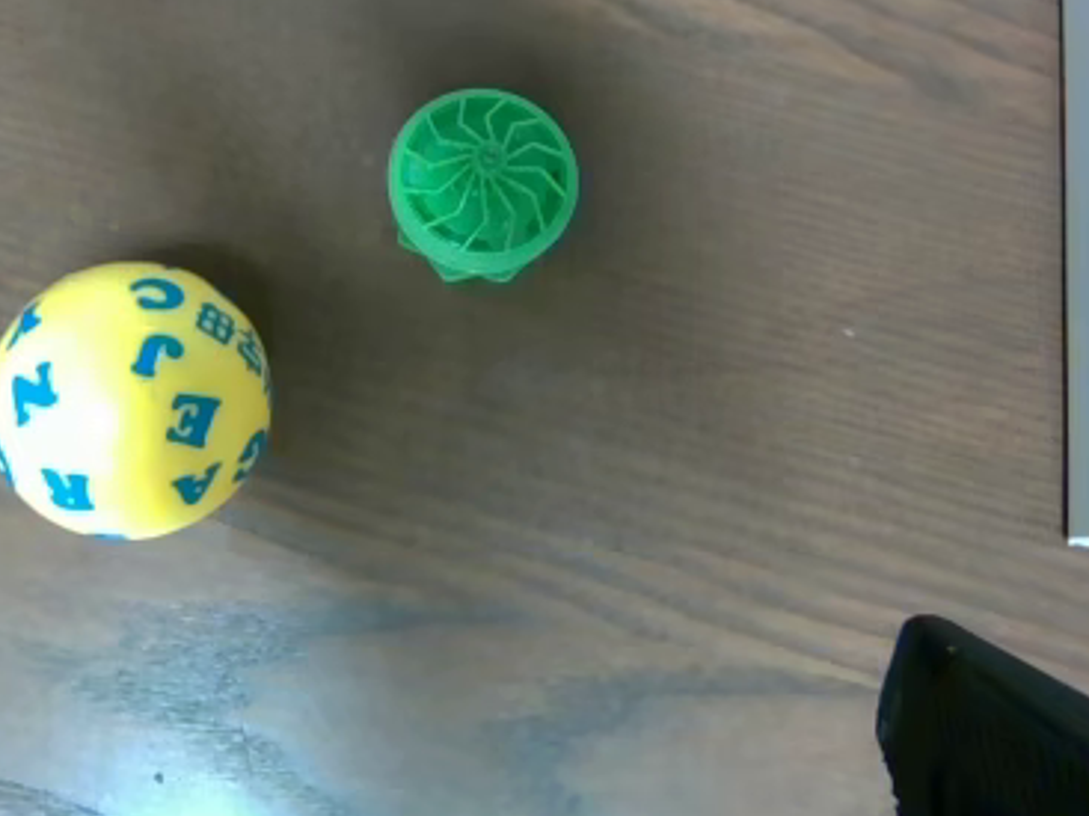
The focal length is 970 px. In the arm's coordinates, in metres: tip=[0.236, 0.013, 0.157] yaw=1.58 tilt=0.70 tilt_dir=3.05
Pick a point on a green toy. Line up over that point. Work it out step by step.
Green toy: pixel (485, 188)
Going straight down, the gripper lands at: (352, 603)
Gap right in the image ≈ 0.031 m
Gap up in the image ≈ 0.108 m
Image right, in the arm's axes = (cos(yaw), sin(yaw)) = (cos(1.58), sin(1.58)) = (-0.009, 1.000)
Image up, in the arm's axes = (-sin(yaw), cos(yaw)) = (-1.000, -0.009)
Move = gap right × image right + gap up × image up = 0.031 × (-0.009, 1.000) + 0.108 × (-1.000, -0.009) = (-0.108, 0.030) m
Goal = tip + move = (0.236, 0.013) + (-0.108, 0.030) = (0.128, 0.043) m
Length of the move = √((-0.108)² + 0.030²) = 0.112 m
Lined up before moving (within 0.02 m)? 0.112 ≥ 0.02, so no
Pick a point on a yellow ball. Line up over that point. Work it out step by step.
Yellow ball: pixel (129, 372)
Going straight down, the gripper lands at: (352, 603)
Gap right in the image ≈ -0.051 m
Gap up in the image ≈ 0.049 m
Image right, in the arm's axes = (cos(yaw), sin(yaw)) = (cos(1.58), sin(1.58)) = (-0.009, 1.000)
Image up, in the arm's axes = (-sin(yaw), cos(yaw)) = (-1.000, -0.009)
Move = gap right × image right + gap up × image up = -0.051 × (-0.009, 1.000) + 0.049 × (-1.000, -0.009) = (-0.049, -0.051) m
Goal = tip + move = (0.236, 0.013) + (-0.049, -0.051) = (0.187, -0.038) m
Length of the move = √((-0.049)² + (-0.051)²) = 0.071 m
Lined up before moving (within 0.02 m)? 0.071 ≥ 0.02, so no
